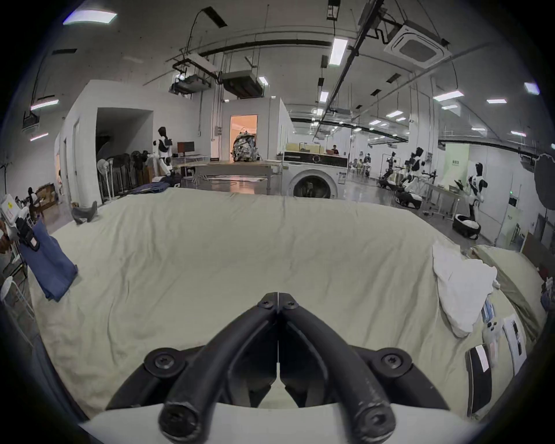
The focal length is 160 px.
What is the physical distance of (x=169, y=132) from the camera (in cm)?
411.6

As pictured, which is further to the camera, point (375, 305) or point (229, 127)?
point (229, 127)

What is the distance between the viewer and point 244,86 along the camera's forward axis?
4179 millimetres

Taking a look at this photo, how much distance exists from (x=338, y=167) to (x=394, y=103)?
7.75 meters

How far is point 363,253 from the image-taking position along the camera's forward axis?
1.399 feet

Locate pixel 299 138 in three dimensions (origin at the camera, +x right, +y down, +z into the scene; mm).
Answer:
(1065, -3951, 7102)

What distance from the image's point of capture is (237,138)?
4.608 feet

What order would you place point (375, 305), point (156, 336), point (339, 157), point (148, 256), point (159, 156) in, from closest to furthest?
point (156, 336) → point (375, 305) → point (148, 256) → point (339, 157) → point (159, 156)

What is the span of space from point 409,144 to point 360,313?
724.7cm

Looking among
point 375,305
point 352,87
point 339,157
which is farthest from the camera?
point 352,87

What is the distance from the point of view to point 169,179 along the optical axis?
3.19 metres

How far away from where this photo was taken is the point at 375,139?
6.00 meters

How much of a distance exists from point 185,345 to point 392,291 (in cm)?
41.6

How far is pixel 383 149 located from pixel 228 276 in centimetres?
809.3

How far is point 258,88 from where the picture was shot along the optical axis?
4692 millimetres

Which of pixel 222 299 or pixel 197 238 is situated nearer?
pixel 222 299

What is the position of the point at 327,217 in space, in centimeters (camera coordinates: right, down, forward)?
(21.0, -2.0, 66.7)

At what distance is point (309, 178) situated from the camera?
1.46 m

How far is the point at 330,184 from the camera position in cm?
141.5

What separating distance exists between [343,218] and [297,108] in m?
8.10

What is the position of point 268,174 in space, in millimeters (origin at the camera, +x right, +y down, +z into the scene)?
(-76, -430, 1442)

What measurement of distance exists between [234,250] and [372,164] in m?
7.73

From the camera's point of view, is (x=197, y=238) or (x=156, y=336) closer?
(x=156, y=336)
